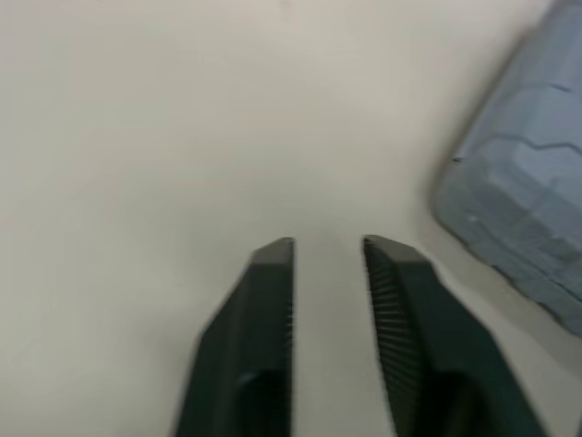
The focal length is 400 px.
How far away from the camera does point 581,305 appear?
0.15 m

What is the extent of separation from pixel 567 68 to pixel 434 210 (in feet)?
0.27

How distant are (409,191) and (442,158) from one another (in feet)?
0.09

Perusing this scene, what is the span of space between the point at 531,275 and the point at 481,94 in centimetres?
9.7

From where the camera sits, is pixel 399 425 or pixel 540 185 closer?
pixel 399 425

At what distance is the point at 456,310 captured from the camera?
0.211 ft

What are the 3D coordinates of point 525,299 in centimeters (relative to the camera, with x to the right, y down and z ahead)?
(10.2, 3.5, 16.9)

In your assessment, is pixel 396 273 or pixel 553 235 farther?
pixel 553 235

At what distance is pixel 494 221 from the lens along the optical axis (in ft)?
0.49

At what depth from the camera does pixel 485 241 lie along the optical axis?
16.1 cm

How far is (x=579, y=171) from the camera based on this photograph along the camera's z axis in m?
0.14

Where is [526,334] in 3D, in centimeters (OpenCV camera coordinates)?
(9.9, 4.9, 16.3)

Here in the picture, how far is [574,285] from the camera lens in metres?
0.15

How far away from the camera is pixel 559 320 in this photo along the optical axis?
170 mm

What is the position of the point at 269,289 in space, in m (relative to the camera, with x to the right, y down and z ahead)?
(-0.004, 0.013, 0.071)

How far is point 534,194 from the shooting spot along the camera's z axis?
0.13m

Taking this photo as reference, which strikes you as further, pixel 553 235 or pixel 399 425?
pixel 553 235

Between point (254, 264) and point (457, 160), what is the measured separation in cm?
11.6

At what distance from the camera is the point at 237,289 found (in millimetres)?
73

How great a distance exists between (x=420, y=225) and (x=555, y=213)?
51 millimetres

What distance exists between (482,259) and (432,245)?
2.5 cm
